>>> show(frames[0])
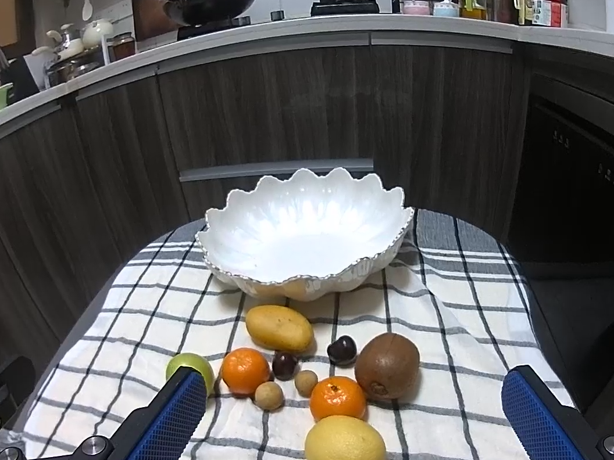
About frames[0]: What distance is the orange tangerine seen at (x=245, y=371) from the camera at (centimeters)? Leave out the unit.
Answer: 30.6
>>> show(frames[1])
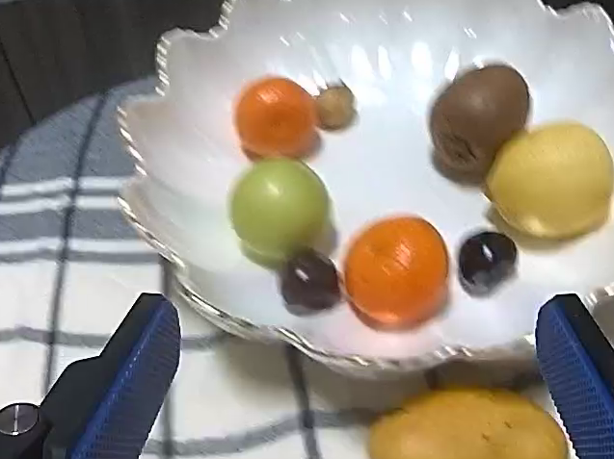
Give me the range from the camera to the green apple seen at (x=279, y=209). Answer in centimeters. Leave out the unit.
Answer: 26.0
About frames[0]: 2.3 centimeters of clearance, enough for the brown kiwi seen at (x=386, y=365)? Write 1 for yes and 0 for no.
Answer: 0
